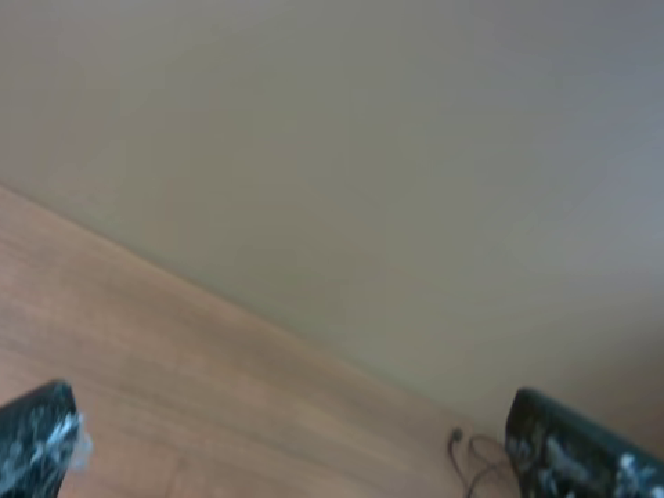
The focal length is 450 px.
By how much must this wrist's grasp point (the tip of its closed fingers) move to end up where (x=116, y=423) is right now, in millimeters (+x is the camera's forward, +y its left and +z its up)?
(269, 173, -114)

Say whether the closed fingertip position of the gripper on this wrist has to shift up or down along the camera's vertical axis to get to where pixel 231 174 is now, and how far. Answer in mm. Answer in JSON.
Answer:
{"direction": "up", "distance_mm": 132}

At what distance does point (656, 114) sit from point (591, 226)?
0.165 meters

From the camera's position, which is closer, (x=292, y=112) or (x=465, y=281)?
(x=292, y=112)

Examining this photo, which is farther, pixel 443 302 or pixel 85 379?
pixel 443 302

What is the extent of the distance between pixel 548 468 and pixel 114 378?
408 millimetres

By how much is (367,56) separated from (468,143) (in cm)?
17.7

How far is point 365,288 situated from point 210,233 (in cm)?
24.2

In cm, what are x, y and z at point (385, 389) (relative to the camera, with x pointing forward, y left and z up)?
(71.1, -8.2, -22.1)

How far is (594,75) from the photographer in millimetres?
593

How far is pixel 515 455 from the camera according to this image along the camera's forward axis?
96mm

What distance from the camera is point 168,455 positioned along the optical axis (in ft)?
1.213

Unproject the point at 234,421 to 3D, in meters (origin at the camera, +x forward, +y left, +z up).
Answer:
(0.452, 0.100, -0.176)

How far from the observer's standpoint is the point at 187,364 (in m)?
0.481

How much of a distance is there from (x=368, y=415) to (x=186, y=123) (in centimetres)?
45.6

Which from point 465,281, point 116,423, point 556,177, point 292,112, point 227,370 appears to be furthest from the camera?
point 465,281

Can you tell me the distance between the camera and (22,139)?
53.4cm

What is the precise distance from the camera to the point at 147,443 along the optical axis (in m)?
0.367

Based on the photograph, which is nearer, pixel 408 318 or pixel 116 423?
pixel 116 423

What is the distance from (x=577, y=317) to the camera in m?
0.746

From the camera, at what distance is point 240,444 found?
430 millimetres

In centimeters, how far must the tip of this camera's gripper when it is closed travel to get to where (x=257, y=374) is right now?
47.2

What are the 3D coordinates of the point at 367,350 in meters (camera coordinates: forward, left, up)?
(0.722, -0.055, -0.162)

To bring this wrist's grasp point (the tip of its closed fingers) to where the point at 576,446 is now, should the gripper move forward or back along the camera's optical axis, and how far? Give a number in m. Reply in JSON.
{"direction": "back", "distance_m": 0.018}

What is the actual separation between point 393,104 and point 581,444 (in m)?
0.549

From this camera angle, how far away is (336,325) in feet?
2.290

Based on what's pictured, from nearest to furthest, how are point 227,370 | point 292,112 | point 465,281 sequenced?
point 227,370 < point 292,112 < point 465,281
